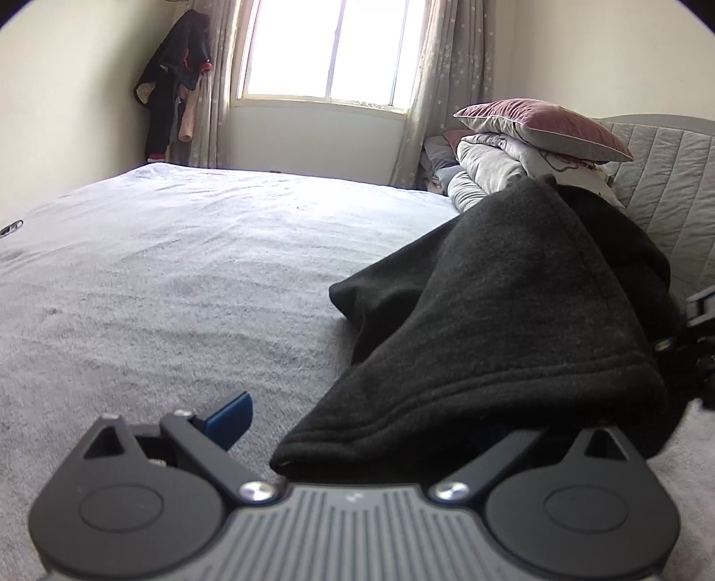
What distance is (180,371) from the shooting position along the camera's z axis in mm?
236

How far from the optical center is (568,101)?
129.3 centimetres

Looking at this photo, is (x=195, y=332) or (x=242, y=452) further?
(x=195, y=332)

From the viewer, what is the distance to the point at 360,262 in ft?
1.663

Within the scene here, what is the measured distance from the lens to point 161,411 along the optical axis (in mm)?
197

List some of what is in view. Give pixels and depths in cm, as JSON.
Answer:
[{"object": "black garment", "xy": [505, 322], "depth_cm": 11.9}, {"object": "bed", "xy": [179, 277], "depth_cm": 37.5}]

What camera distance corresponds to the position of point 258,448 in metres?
0.190

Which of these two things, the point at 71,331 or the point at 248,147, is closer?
the point at 71,331

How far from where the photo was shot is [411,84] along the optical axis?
2.118m

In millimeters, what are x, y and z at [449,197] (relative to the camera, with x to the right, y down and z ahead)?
(387, -479, 1261)

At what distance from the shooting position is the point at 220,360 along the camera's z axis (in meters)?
0.257

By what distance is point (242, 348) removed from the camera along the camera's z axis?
0.275 meters

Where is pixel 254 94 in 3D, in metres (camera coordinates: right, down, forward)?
(-0.778, -1.722, 2.103)

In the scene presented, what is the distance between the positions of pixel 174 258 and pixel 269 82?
7.910 feet

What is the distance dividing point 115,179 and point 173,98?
117.8 cm

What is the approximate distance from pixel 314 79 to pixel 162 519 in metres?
2.774

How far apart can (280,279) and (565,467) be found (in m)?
0.383

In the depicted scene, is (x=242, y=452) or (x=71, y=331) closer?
(x=242, y=452)
